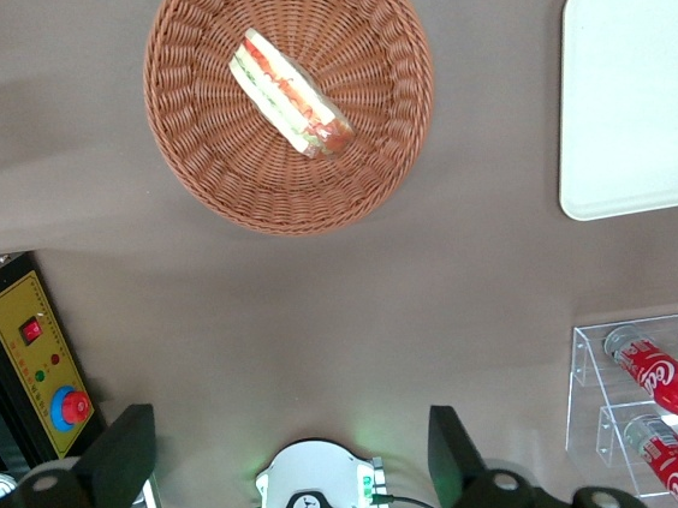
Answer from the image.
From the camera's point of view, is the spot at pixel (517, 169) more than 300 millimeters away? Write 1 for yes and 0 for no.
1
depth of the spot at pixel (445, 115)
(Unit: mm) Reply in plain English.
534 millimeters or so.
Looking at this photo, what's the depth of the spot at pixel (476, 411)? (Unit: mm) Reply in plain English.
Roughly 694 millimeters.
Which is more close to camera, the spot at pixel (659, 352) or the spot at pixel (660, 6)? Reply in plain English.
Closer: the spot at pixel (660, 6)
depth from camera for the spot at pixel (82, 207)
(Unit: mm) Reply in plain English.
It's roughly 566 millimeters from the lens.
